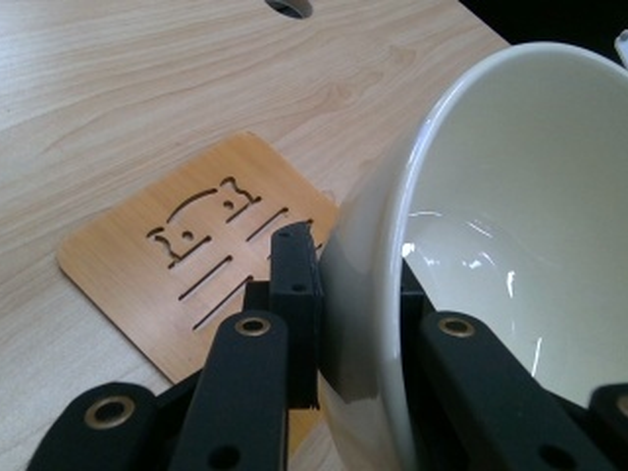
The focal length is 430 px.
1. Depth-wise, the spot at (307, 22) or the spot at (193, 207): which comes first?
The spot at (193, 207)
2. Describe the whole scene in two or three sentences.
A black gripper holds the rim of a glossy white bowl above a light wood-grain table. Beneath it on the table lies a wooden coaster with rounded corners and a cut-out animal face design. A round hole in the tabletop is partly visible at the top of the view.
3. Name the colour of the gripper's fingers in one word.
Black
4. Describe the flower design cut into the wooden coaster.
The design cut into the coaster is not a flower but a simple animal face with ears and eyes, along with some straight slots.
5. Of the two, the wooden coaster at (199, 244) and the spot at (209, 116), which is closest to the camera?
The wooden coaster at (199, 244)
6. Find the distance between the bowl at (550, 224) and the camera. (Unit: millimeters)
About 183 mm
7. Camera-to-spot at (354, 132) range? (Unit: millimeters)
About 315 mm
